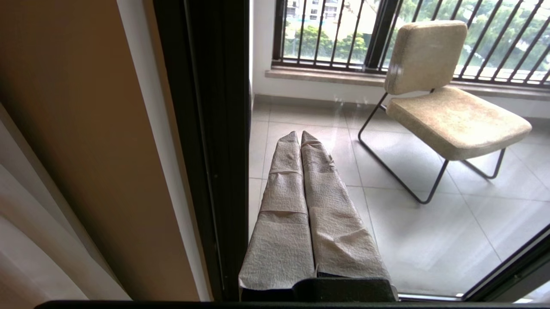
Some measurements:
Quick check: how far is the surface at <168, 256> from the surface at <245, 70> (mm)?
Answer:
443 millimetres
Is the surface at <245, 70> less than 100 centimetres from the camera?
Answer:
yes
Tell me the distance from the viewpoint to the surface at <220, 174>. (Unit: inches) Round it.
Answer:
26 inches
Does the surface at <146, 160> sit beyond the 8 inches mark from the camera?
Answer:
yes
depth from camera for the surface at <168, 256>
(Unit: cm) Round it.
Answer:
63 centimetres
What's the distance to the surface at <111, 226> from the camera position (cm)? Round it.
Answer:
56 centimetres
